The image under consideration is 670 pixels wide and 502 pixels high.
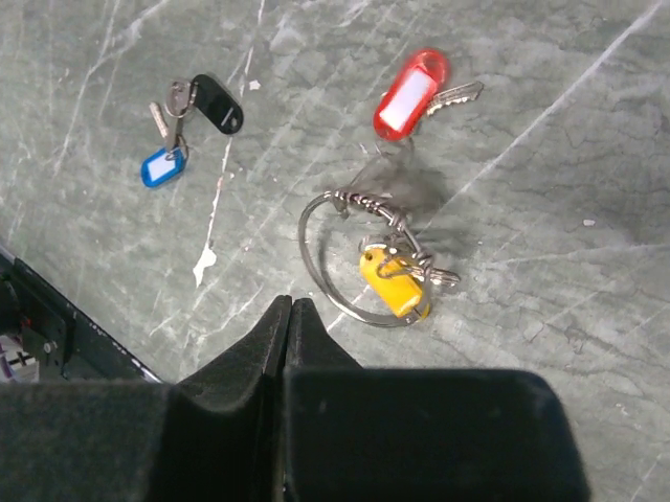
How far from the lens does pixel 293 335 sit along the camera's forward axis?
10.6 cm

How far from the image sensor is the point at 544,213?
0.21 metres

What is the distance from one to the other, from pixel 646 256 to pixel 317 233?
0.17m

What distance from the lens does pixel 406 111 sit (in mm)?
230

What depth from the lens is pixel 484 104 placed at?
0.720 feet

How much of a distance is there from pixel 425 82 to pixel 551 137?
63mm

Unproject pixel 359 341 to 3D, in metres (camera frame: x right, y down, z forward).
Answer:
(0.015, 0.055, 0.277)

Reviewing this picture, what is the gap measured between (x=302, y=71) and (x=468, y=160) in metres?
0.11

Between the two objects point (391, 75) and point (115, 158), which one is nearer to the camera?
point (391, 75)

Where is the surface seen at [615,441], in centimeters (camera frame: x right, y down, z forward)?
(13.1, 9.0, 21.8)

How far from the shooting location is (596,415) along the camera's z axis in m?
0.22

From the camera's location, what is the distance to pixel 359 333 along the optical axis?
0.28 metres

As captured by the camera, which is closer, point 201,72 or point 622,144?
point 622,144

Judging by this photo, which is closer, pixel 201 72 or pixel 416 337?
pixel 416 337

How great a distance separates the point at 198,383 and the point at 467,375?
5.5 cm

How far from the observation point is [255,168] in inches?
11.50

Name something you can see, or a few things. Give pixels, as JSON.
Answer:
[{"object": "keyring", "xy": [304, 249]}]

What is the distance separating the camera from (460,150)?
22.9 centimetres
